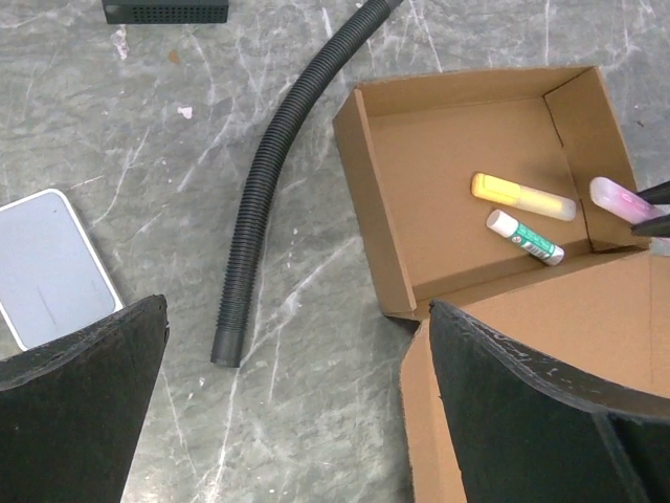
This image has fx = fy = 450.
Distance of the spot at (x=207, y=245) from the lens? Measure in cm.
36.4 cm
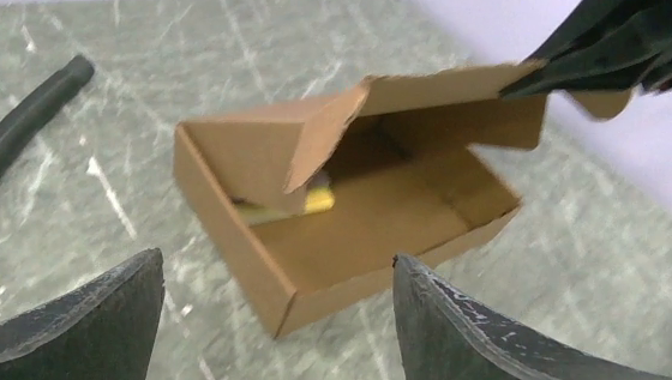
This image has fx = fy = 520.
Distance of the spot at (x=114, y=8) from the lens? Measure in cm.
62.8 cm
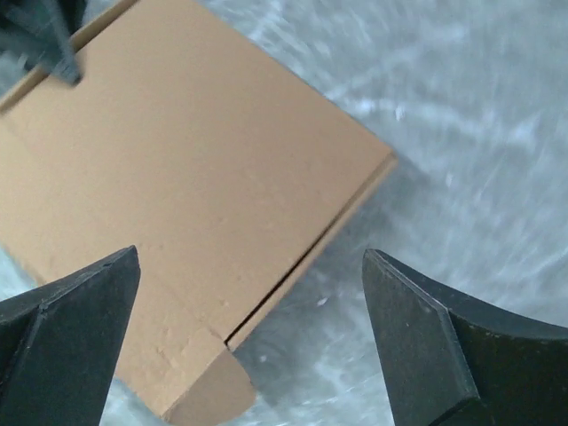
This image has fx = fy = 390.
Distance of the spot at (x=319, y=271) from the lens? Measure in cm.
33.2 cm
